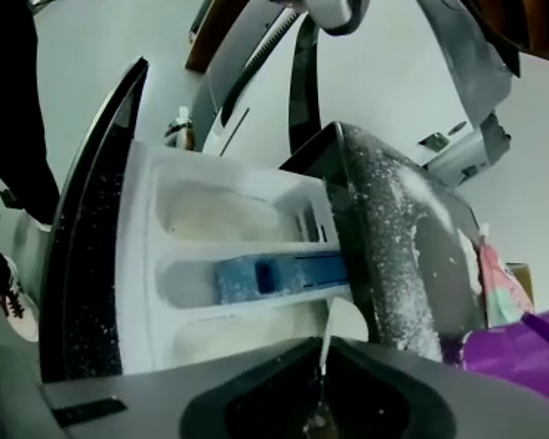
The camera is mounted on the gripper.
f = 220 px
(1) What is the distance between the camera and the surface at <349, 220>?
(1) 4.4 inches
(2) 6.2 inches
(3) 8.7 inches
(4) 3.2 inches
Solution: (2)
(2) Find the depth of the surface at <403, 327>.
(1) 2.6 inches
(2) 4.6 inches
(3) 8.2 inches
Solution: (2)
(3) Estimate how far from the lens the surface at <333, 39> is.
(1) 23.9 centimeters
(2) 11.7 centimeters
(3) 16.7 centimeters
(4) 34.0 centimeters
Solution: (4)
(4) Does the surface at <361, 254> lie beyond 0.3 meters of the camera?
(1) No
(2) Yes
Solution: (1)
